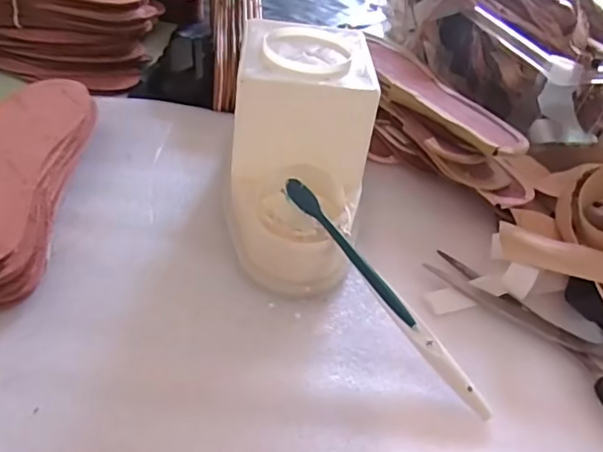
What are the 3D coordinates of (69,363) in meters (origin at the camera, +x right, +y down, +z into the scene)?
(-0.130, 0.077, 0.304)

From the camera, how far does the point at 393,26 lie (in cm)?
71.2

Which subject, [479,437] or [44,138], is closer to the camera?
[479,437]

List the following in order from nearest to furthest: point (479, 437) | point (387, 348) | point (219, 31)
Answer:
point (479, 437), point (387, 348), point (219, 31)

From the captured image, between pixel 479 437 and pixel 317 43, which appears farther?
pixel 317 43

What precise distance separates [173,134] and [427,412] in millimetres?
319

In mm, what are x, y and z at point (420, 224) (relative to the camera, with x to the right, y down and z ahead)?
(101, -2, 458)

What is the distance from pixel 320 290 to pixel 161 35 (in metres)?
0.45

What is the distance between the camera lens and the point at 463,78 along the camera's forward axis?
1.958ft

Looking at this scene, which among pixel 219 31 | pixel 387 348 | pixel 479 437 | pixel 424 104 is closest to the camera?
pixel 479 437

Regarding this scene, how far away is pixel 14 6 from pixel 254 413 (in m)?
0.49

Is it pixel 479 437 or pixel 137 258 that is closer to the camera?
pixel 479 437

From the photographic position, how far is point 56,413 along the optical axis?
28.1 cm

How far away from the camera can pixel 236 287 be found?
366 mm

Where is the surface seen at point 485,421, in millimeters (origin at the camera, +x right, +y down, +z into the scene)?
(106, 113, 313)

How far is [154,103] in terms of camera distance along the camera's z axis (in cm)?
52.9

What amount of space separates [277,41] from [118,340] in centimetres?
23.7

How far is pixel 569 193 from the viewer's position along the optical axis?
409 mm

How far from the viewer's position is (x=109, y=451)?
27.2 centimetres

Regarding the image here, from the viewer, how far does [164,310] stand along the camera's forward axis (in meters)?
0.34

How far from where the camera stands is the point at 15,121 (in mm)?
420

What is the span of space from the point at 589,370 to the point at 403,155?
23.7cm

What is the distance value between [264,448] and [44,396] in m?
0.12
